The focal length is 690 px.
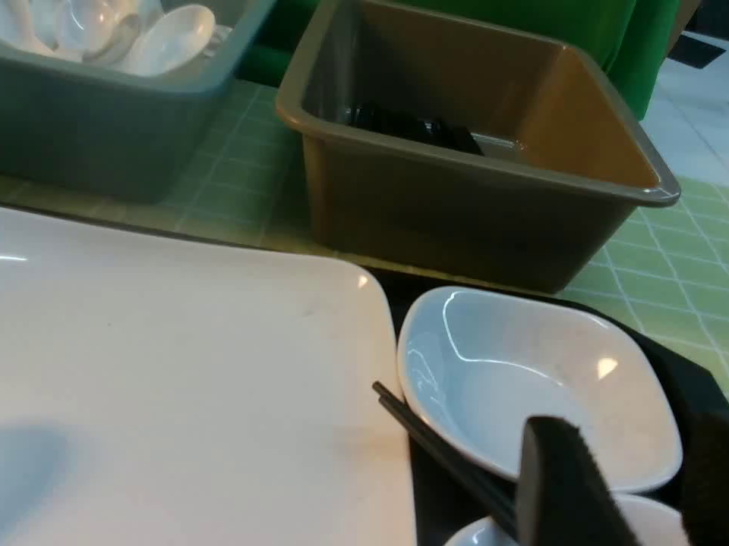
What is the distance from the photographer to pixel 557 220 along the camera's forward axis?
1.270 feet

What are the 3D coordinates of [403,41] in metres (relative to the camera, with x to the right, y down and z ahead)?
(0.034, -0.200, 0.599)

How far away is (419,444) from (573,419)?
0.302 feet

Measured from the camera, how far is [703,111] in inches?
32.84

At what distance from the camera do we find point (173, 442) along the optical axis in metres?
0.281

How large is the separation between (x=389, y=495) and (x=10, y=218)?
23.7cm

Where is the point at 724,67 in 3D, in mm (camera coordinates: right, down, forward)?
(548, -312, 1045)

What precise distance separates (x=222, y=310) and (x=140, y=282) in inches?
1.79

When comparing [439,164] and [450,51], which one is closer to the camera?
[439,164]

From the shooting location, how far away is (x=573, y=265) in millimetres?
415

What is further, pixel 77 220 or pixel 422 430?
pixel 77 220

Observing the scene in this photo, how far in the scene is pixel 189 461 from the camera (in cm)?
27.5

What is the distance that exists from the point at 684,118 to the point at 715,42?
0.508 metres

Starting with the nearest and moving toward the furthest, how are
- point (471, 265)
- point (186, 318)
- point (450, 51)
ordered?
point (186, 318) < point (471, 265) < point (450, 51)

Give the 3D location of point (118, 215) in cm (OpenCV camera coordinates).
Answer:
(-14.8, -3.4, 42.0)

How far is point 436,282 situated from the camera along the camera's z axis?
16.00 inches

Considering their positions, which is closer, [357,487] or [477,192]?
[357,487]

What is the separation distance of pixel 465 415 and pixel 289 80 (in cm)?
21.6

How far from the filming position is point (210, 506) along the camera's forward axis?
259mm

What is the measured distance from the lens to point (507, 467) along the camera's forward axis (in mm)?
275

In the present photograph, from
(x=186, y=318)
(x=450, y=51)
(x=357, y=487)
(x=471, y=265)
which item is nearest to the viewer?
(x=357, y=487)

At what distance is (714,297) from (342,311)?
10.67 inches

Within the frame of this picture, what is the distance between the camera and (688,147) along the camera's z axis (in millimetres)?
715
